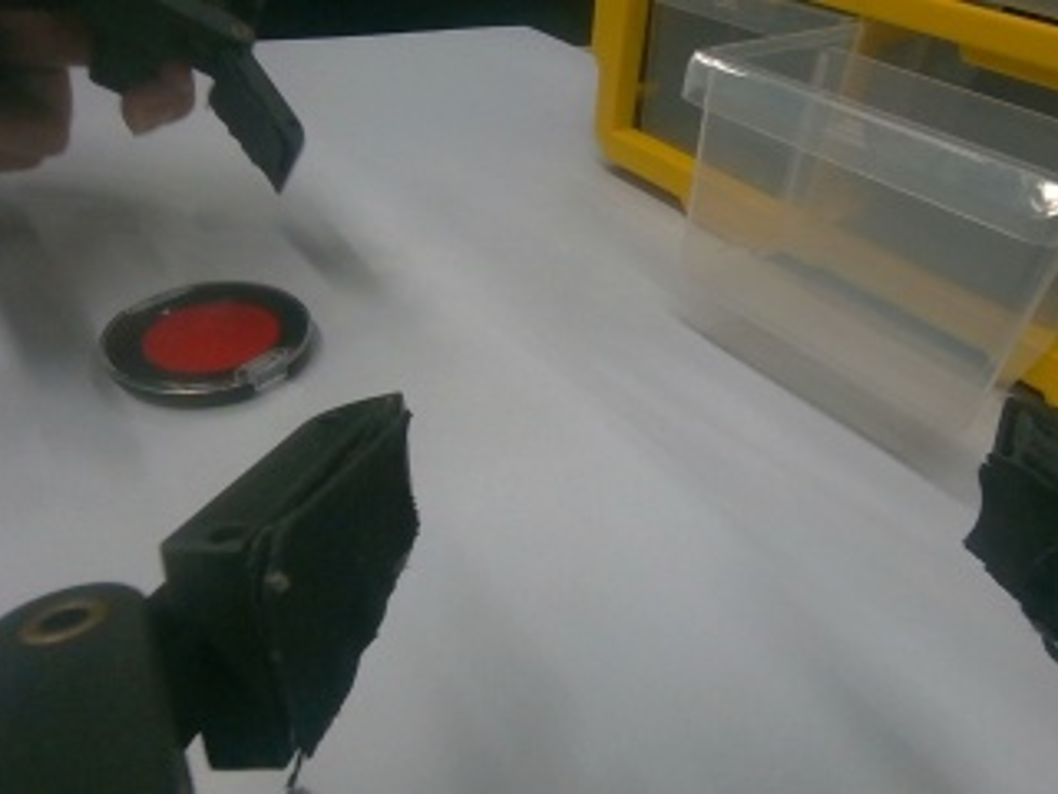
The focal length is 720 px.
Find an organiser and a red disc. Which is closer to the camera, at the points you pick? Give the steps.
Organiser: pixel (920, 190), depth ≈ 17.9 cm
Red disc: pixel (209, 339), depth ≈ 23.1 cm
Compare the depths: 17.9 < 23.1
Answer: organiser
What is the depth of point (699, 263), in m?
0.259
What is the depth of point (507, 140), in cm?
41.6
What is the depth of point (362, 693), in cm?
15.7
